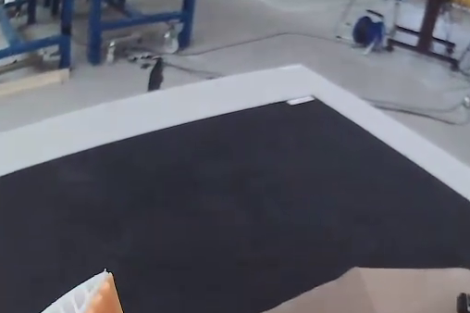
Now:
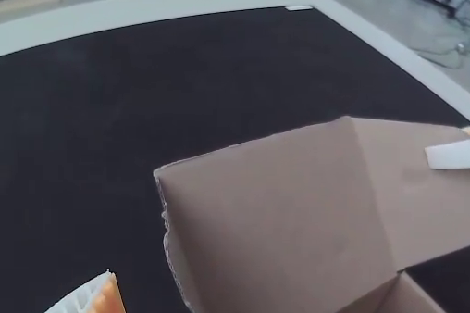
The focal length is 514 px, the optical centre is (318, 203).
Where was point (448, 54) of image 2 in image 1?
[455, 109]
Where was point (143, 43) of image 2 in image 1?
[146, 158]
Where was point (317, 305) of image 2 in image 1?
out of view
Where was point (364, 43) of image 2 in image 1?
[369, 134]
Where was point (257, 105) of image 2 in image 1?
[266, 222]
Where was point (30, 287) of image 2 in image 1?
out of view
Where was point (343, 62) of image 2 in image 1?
[349, 160]
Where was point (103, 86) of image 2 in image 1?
[110, 211]
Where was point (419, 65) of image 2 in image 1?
[426, 150]
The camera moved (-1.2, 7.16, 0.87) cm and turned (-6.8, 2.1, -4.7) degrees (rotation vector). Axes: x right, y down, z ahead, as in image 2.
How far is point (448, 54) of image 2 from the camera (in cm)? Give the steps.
Match in image 1: (455, 109)
Lens distortion: too large to triangulate
Depth ≈ 341.7 cm
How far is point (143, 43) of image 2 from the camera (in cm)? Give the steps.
Match in image 1: (146, 158)
Lens distortion: too large to triangulate
Depth ≈ 75.3 cm
